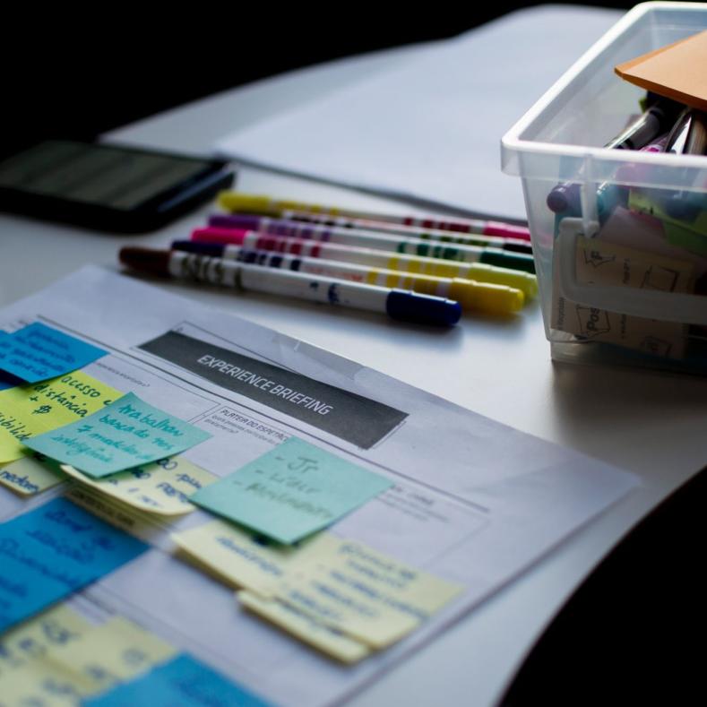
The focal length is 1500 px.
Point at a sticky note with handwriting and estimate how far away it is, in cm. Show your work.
Position in the image: (292, 491)
Endpoints: (193, 502), (389, 480)
Apparent span = √((389 − 193)² + (502 − 480)²) = 197 px
Actual span ≈ 6.9 cm
Distance = focal length × actual span ÷ apparent span = 1500 × 6.9 ÷ 197 = 52.5 cm
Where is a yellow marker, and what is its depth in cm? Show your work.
Position in the image: (366, 216)
Endpoints: (219, 202), (528, 235)
Apparent span = √((528 − 219)² + (235 − 202)²) = 311 px
Actual span ≈ 14.5 cm
Distance = focal length × actual span ÷ apparent span = 1500 × 14.5 ÷ 311 = 69.9 cm
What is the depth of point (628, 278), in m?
0.561
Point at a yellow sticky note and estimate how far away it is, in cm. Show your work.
Position in the image: (364, 592)
Endpoints: (281, 580), (448, 601)
Apparent span = √((448 − 281)² + (601 − 580)²) = 168 px
Actual span ≈ 5.5 cm
Distance = focal length × actual span ÷ apparent span = 1500 × 5.5 ÷ 168 = 49.1 cm
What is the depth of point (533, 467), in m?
0.532
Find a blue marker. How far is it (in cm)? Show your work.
Position in the image: (295, 284)
Endpoints: (120, 254), (459, 314)
Apparent span = √((459 − 120)² + (314 − 254)²) = 344 px
Actual span ≈ 14.9 cm
Distance = focal length × actual span ÷ apparent span = 1500 × 14.9 ÷ 344 = 65.0 cm
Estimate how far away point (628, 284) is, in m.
0.562
